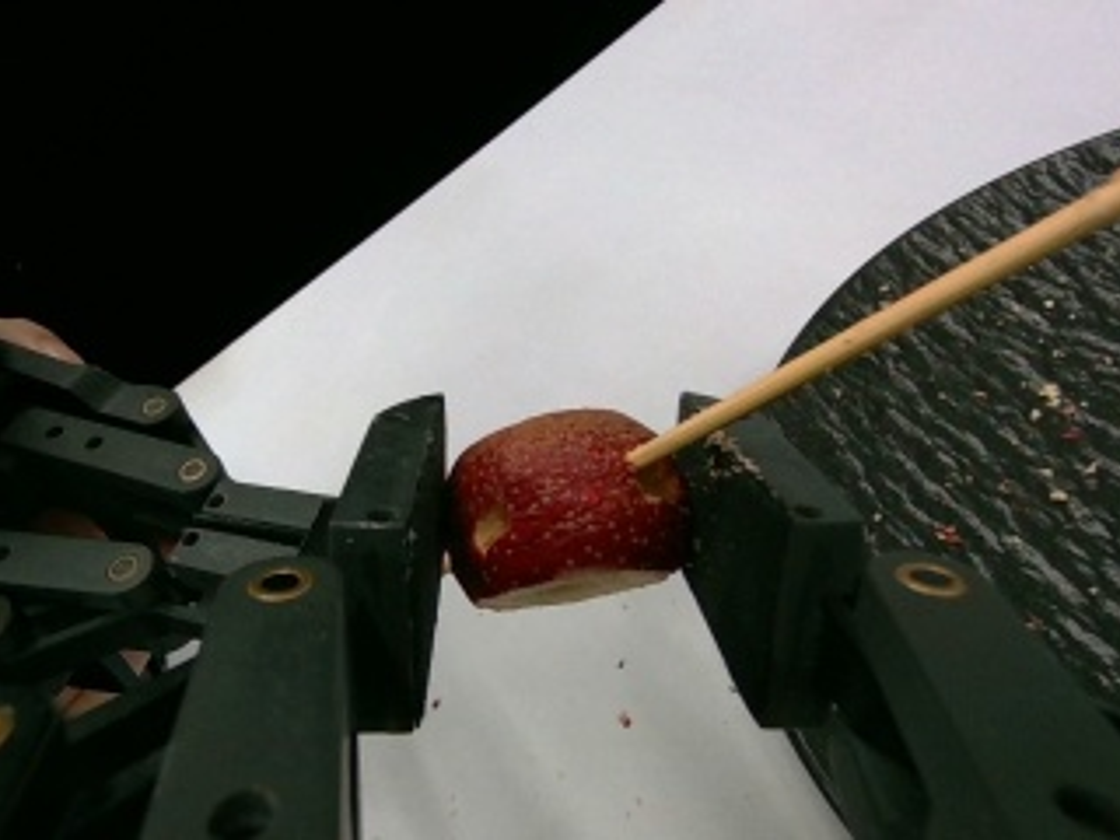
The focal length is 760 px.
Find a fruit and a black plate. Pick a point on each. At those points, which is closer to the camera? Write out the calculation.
Fruit: at (568, 530), depth ≈ 8.6 cm
Black plate: at (1027, 439), depth ≈ 16.2 cm
Comparison: 8.6 < 16.2
Answer: fruit
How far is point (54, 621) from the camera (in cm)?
14.2
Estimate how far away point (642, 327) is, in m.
0.274
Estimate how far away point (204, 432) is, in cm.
40.6
